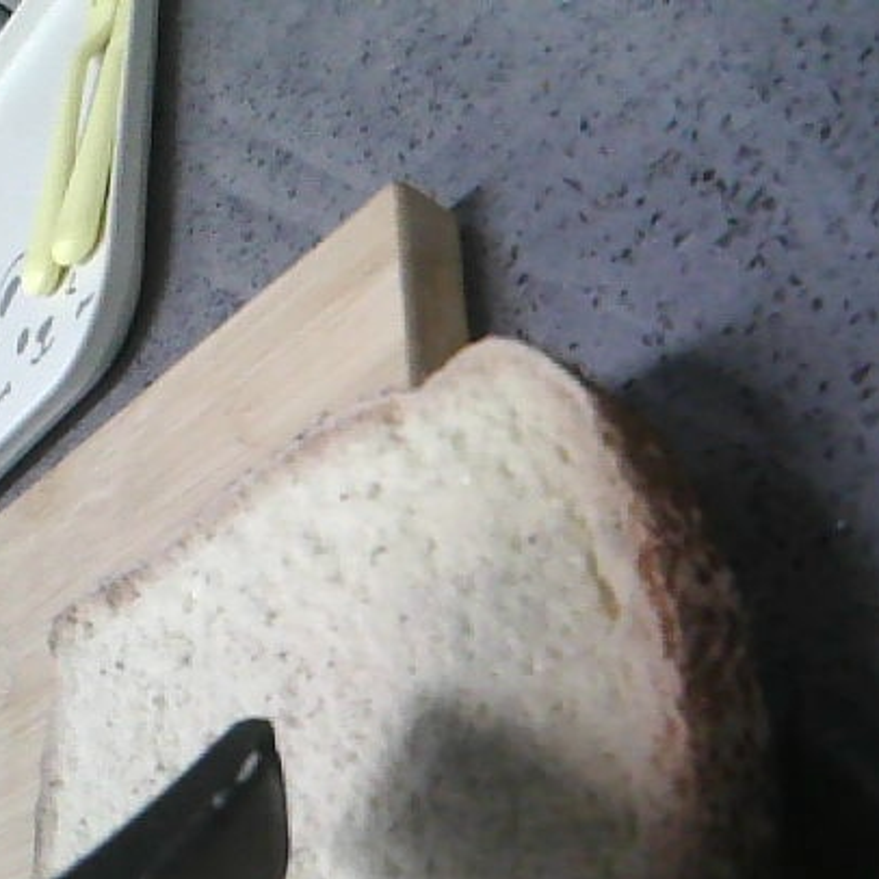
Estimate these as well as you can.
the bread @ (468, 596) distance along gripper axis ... 2.1 cm.
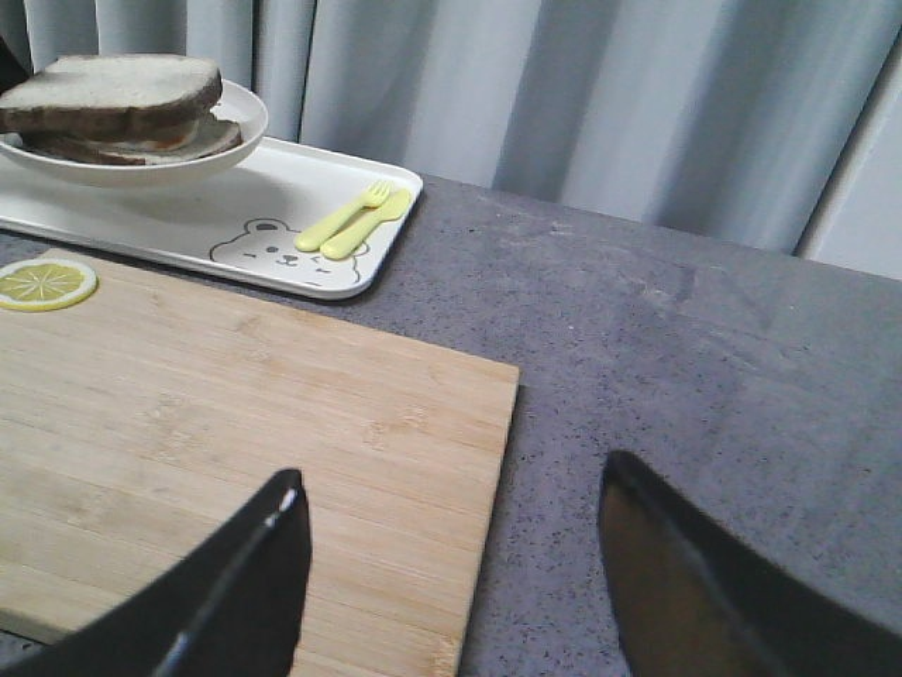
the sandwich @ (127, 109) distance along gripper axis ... 38.8 cm.
